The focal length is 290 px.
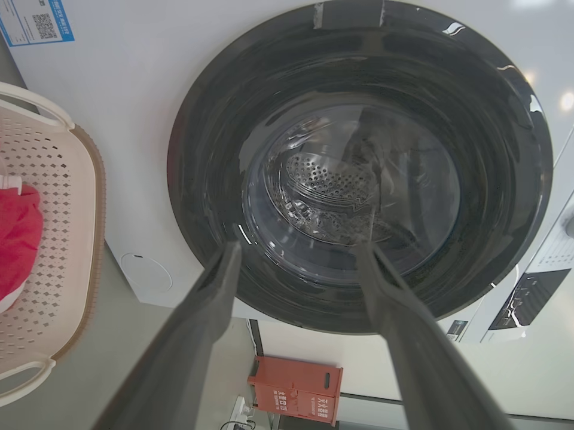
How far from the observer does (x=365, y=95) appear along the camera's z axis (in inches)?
12.38

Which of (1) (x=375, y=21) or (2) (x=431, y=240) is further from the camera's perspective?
(2) (x=431, y=240)

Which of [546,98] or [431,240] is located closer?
[546,98]

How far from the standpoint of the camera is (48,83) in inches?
14.66

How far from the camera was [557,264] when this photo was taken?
0.422m

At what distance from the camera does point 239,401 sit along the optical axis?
1.178 m

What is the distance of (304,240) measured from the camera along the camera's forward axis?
0.484m

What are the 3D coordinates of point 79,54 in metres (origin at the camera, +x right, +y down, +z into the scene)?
(-0.252, -0.195, 0.345)

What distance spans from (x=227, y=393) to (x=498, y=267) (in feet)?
3.491

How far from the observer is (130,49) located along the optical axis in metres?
0.333

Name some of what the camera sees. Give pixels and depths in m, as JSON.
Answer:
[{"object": "small red box", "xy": [295, 388], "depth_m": 1.302}, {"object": "laundry basket", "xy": [67, 196], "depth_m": 0.380}]

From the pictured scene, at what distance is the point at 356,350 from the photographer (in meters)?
1.273

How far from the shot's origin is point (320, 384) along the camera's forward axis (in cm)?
132.4

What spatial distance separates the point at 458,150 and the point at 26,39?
0.538m

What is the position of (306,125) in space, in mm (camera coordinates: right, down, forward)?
(24, -115, 364)

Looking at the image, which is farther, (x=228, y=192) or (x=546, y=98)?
(x=228, y=192)

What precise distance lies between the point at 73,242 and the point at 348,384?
4.907 feet

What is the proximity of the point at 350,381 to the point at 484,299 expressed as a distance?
3.968 ft
